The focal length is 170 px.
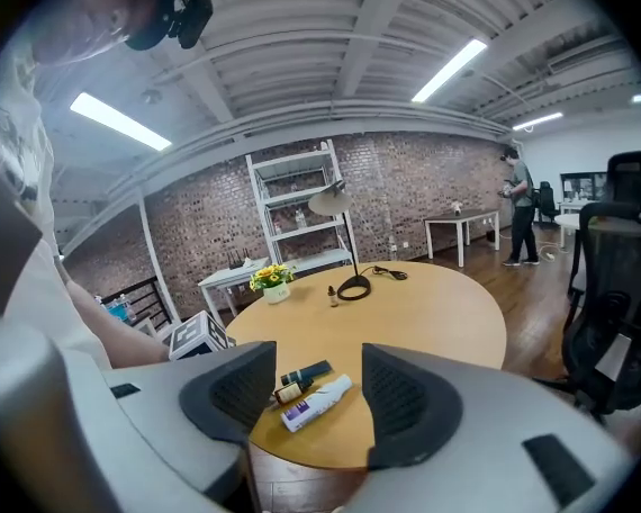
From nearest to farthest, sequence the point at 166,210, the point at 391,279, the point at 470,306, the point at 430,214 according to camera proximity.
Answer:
the point at 470,306
the point at 391,279
the point at 166,210
the point at 430,214

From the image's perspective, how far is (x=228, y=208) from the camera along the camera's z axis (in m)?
2.398

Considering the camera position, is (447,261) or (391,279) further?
(447,261)

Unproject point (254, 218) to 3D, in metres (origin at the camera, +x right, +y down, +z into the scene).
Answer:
(-1.009, -0.580, 2.481)

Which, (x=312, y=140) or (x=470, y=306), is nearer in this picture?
(x=470, y=306)

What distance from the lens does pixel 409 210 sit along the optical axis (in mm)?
2734

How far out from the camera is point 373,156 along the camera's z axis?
2.524 metres

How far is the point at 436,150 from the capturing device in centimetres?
262.4

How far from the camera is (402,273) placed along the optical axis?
73.0 cm

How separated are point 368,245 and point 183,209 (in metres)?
3.108

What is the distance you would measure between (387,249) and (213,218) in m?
2.896

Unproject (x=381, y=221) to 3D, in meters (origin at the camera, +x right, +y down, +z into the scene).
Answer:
(1.018, -0.592, 2.700)

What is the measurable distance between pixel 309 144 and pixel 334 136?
0.431 meters

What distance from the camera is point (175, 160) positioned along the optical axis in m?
1.898

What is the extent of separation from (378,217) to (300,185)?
1.349 m

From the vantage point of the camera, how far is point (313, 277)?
1041 millimetres

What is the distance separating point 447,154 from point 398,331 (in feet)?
12.996

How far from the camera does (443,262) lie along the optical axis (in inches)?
98.18

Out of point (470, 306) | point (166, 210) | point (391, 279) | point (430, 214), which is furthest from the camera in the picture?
point (430, 214)

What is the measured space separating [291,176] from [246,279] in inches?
64.50

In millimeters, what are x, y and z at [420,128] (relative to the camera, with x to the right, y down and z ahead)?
(1870, -2415, 2483)

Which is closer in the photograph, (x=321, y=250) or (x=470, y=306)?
(x=470, y=306)

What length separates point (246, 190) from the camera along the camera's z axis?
7.851 ft
